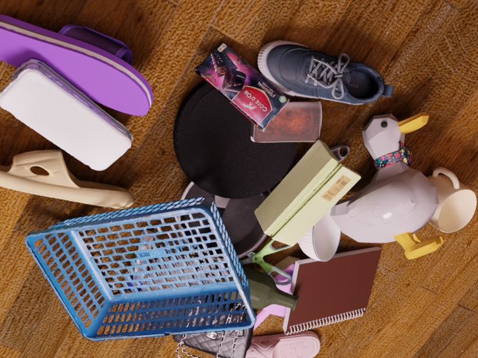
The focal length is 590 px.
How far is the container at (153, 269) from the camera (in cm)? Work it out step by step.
Opposite edges: (53, 290), (238, 260)
Real span ≈ 33.3 cm
Apparent span = √((238 − 53)² + (290 − 260)²) = 187 px
Depth = focal length × real span ÷ apparent span = 590 × 33.3 ÷ 187 = 105.1 cm
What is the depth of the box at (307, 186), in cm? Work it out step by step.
Opposite edges: (337, 158), (267, 235)
Real span ≈ 18.8 cm
Apparent span = √((337 − 267)² + (235 − 158)²) = 104 px
Depth = focal length × real span ÷ apparent span = 590 × 18.8 ÷ 104 = 106.7 cm
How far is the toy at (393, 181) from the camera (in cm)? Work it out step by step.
Opposite edges: (414, 115), (414, 259)
Real span ≈ 26.5 cm
Apparent span = 259 − 115 = 144 px
Depth = focal length × real span ÷ apparent span = 590 × 26.5 ÷ 144 = 108.6 cm
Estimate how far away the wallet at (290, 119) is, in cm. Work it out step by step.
Opposite edges: (252, 126), (321, 125)
Real span ≈ 12.0 cm
Apparent span = √((321 − 252)² + (126 − 125)²) = 69 px
Depth = focal length × real span ÷ apparent span = 590 × 12.0 ÷ 69 = 102.6 cm
